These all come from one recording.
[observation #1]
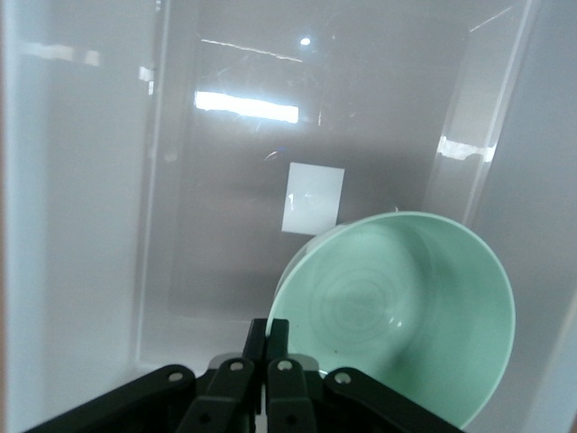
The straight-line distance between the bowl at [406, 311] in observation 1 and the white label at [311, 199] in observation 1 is 94 mm.
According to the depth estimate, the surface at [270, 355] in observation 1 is 129 mm from the camera.
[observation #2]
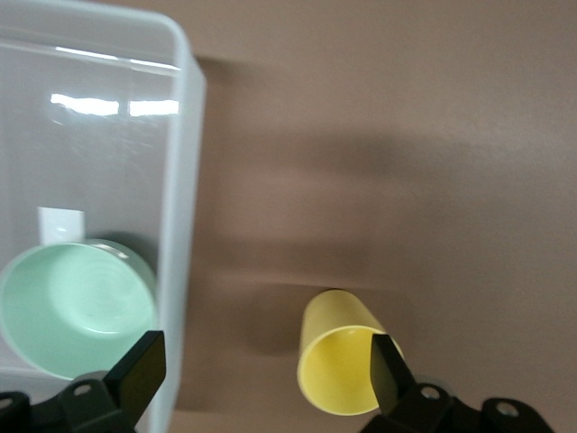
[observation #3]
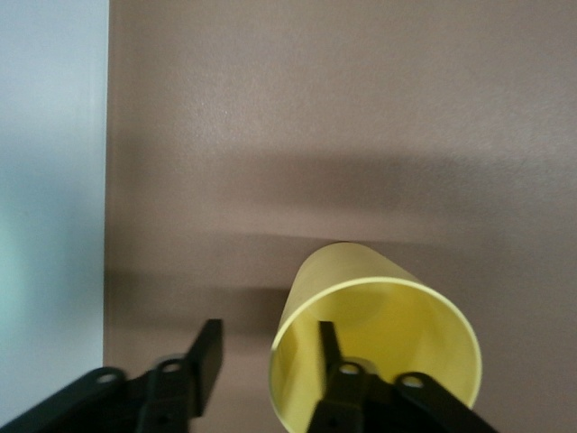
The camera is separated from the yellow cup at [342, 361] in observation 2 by 313 mm.
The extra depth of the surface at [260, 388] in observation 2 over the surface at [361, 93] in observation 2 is 64 mm.
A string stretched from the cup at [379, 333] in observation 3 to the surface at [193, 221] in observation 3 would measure 120 mm.
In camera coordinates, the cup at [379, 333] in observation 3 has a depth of 192 mm.
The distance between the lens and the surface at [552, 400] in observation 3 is 216 mm.
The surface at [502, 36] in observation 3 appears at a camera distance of 175 mm.
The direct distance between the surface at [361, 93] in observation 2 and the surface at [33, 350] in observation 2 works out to 339 mm.
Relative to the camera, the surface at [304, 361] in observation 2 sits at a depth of 260 mm.
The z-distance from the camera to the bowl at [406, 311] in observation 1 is 223 mm.
